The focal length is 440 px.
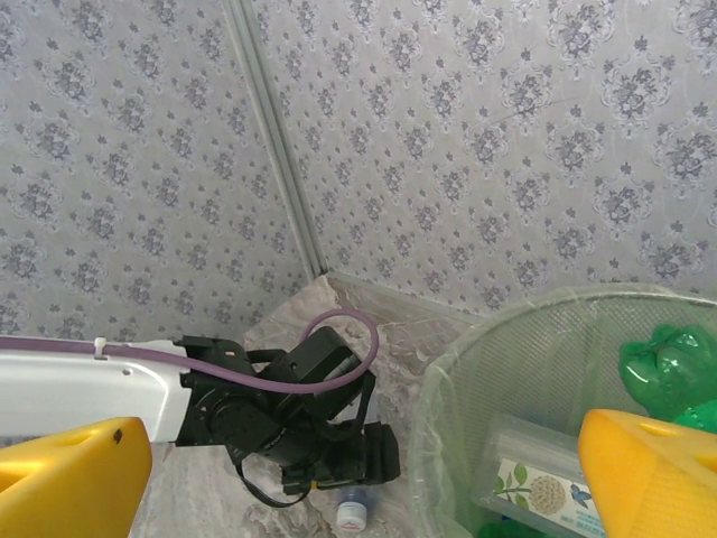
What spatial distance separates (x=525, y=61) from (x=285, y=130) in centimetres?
48.4

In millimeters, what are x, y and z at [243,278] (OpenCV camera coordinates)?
(-236, 18, 890)

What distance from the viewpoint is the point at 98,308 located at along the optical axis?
692mm

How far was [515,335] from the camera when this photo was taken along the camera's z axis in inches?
12.50

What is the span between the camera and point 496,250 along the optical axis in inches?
26.60

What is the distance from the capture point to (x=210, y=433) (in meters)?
0.327

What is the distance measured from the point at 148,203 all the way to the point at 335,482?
536 mm

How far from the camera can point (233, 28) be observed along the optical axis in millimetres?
751

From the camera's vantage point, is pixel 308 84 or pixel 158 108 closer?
pixel 158 108

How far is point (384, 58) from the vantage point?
0.628 metres

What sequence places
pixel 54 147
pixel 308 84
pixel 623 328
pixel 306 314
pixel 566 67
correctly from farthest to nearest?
pixel 306 314
pixel 308 84
pixel 54 147
pixel 566 67
pixel 623 328

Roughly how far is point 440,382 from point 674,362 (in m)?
0.145

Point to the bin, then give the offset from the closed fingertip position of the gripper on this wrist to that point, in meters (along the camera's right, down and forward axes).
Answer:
(448, 382), offset (0.056, 0.038, 0.189)

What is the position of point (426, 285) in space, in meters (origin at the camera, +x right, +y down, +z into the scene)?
(0.125, 0.030, 0.825)

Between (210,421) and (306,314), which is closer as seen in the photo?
(210,421)

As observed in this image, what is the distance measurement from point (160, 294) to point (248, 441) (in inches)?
19.94

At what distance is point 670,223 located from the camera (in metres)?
0.496

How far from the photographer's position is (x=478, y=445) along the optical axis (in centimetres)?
31.1
